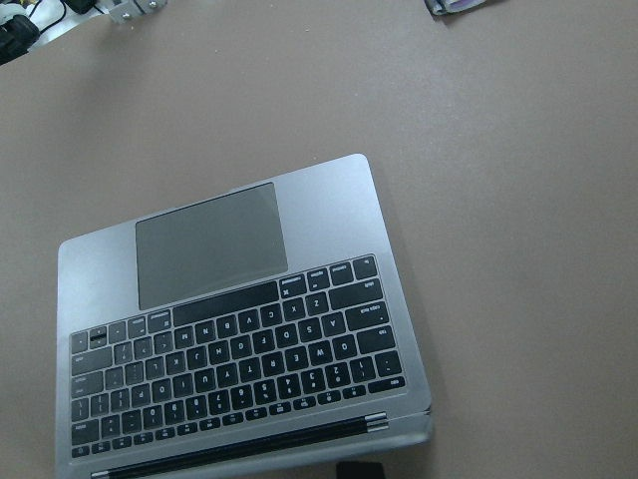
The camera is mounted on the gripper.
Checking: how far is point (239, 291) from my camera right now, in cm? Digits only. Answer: 37.8
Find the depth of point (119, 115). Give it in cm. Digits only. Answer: 48.7
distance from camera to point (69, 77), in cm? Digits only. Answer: 52.4
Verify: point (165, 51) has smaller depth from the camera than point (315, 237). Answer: no
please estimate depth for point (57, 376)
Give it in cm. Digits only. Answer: 39.4
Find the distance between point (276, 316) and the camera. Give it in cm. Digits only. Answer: 36.3
